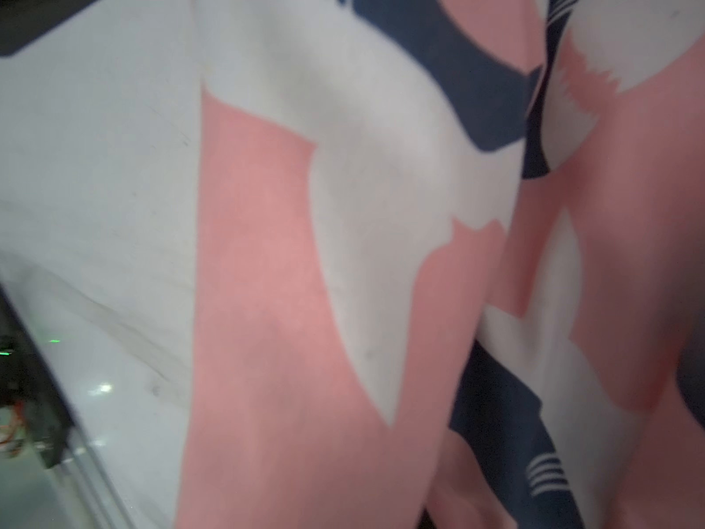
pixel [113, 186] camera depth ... 22 centimeters
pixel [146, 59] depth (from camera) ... 19 centimeters
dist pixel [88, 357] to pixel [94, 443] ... 7 centimeters
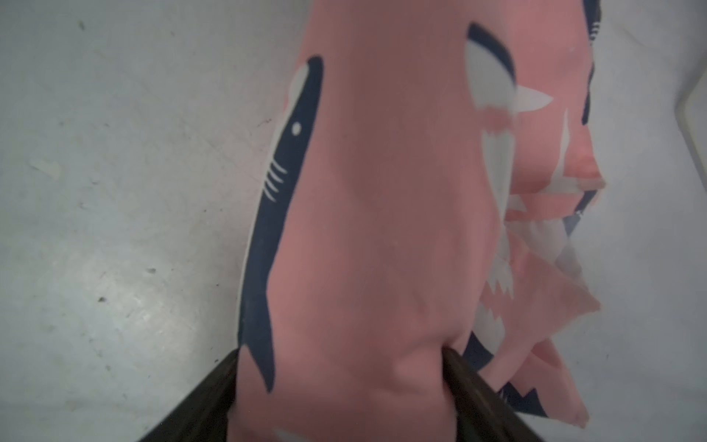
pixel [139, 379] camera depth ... 10 centimeters
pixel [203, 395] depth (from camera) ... 7 centimeters
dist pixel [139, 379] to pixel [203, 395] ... 5 centimeters
